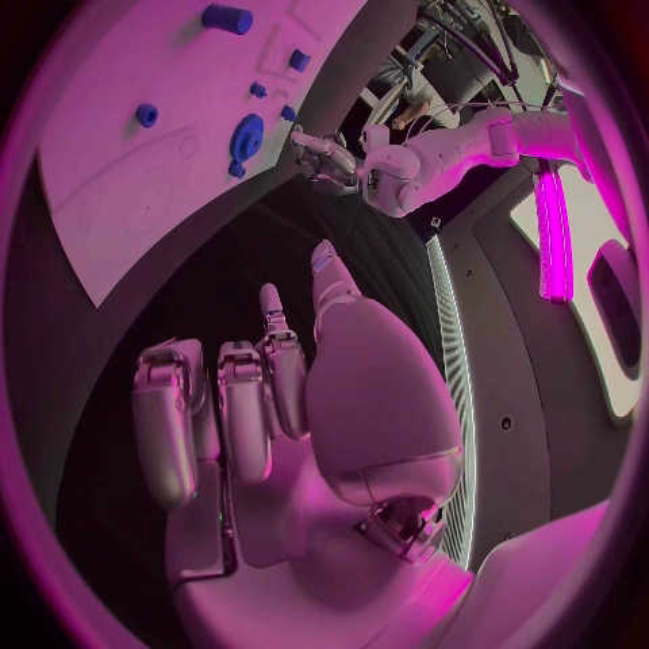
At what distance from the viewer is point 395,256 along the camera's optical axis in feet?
4.998

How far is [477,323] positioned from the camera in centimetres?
134.9

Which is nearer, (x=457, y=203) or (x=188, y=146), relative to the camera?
(x=188, y=146)

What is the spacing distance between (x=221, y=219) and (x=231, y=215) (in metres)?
0.037

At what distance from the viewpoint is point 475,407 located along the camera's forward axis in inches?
42.34

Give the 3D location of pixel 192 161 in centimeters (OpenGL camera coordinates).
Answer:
(-14.2, 14.6, -14.4)

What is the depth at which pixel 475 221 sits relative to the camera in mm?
1809

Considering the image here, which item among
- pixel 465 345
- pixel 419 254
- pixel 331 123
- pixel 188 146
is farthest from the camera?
pixel 419 254

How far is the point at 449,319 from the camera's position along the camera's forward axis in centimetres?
165.1

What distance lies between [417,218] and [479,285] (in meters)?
1.362

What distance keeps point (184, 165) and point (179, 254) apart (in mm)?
138

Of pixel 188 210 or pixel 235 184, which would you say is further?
pixel 235 184

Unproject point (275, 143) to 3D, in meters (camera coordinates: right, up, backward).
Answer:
(-0.085, 0.280, -0.283)

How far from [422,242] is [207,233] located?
9.612 feet

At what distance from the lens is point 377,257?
1.281 meters

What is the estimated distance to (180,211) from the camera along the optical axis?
17.7cm

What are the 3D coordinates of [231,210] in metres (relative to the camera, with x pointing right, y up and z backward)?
(-0.180, 0.188, -0.323)

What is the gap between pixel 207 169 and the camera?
17.6cm

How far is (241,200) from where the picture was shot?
1.100 ft

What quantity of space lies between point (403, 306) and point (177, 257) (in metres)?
1.359

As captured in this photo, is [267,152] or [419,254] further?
[419,254]

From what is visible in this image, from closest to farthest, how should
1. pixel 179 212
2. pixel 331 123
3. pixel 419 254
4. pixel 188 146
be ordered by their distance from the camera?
pixel 188 146
pixel 179 212
pixel 331 123
pixel 419 254

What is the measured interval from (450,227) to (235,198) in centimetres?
312.2
